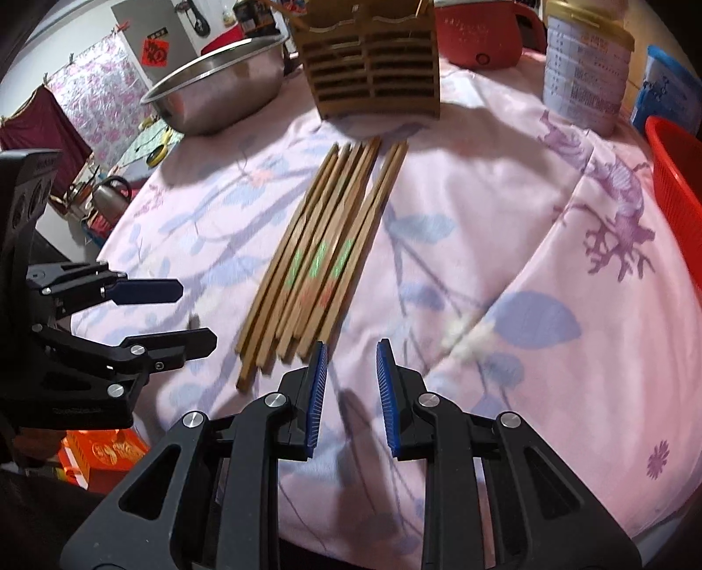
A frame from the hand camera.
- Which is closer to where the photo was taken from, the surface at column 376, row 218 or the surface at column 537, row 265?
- The surface at column 537, row 265
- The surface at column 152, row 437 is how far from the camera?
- 5.3 in
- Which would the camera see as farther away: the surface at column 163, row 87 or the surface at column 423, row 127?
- The surface at column 163, row 87
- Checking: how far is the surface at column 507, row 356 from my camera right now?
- 4.9 in
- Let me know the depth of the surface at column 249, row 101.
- 12.7 in
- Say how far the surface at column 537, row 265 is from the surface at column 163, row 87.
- 24.7 in
